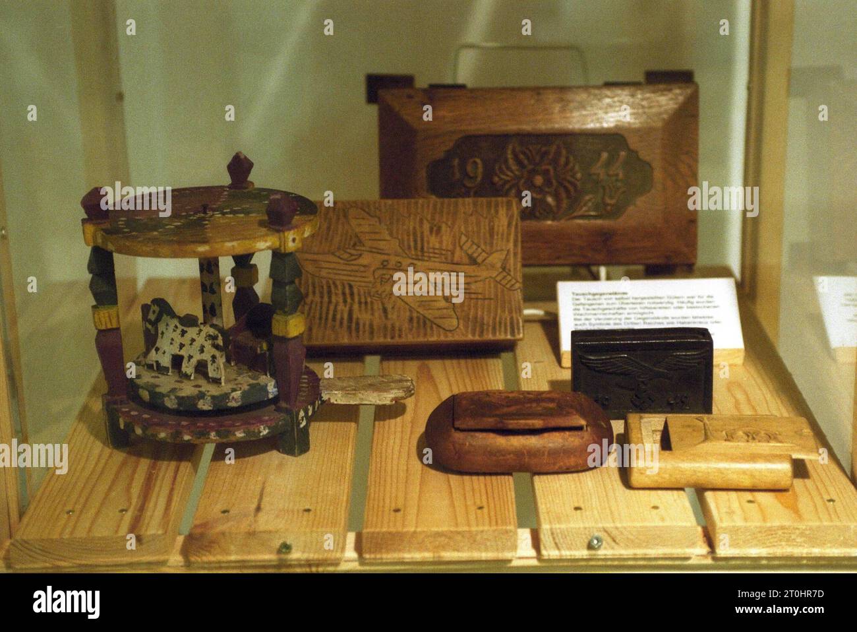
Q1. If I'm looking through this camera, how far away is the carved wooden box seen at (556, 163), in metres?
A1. roughly 1.49 meters

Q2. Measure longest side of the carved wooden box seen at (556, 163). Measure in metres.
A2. roughly 0.28 meters

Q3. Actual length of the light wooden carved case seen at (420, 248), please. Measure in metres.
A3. roughly 0.18 meters

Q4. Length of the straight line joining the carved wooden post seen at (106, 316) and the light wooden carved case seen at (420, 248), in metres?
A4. roughly 0.29 meters

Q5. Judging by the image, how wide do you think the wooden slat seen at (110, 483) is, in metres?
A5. roughly 0.10 meters

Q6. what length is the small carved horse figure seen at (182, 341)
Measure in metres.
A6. roughly 0.07 meters

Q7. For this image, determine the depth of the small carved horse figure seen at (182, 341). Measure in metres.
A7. roughly 1.25 meters

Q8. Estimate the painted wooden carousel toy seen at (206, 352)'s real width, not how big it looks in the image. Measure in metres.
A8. roughly 0.15 meters

